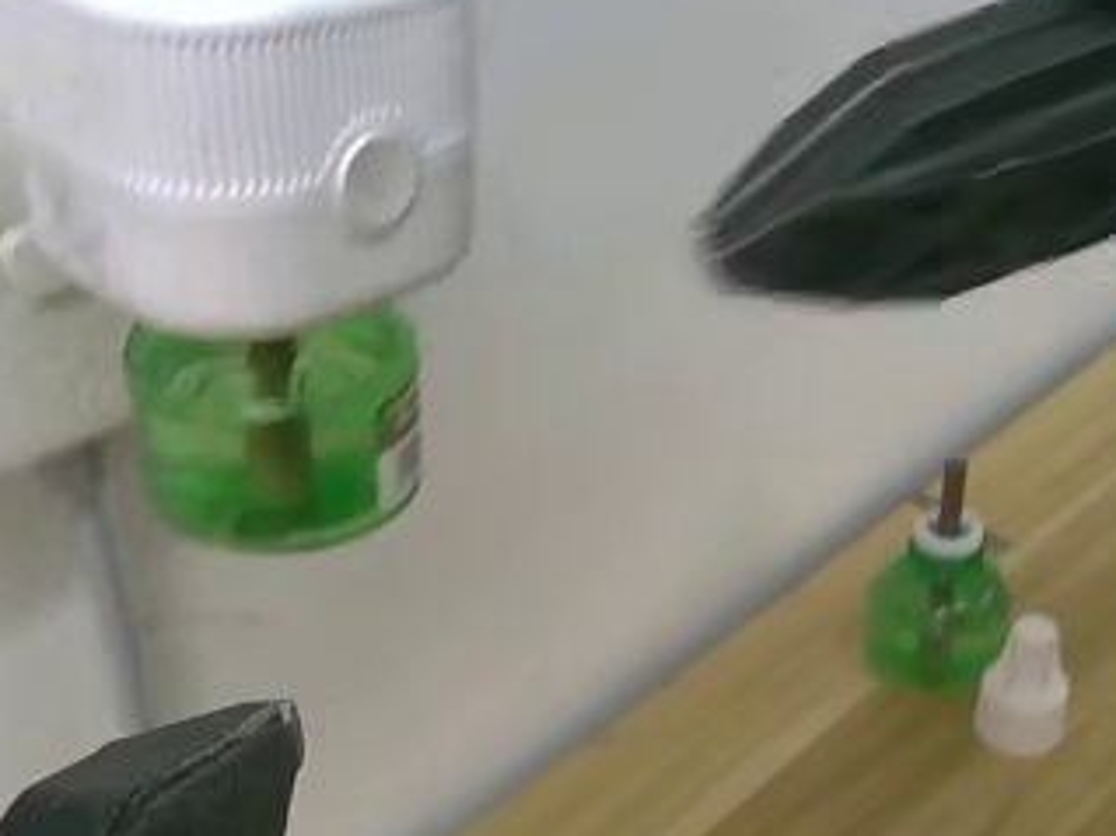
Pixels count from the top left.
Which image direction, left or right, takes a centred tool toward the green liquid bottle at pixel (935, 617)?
Right.
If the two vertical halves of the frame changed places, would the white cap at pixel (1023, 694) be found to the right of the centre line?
No.
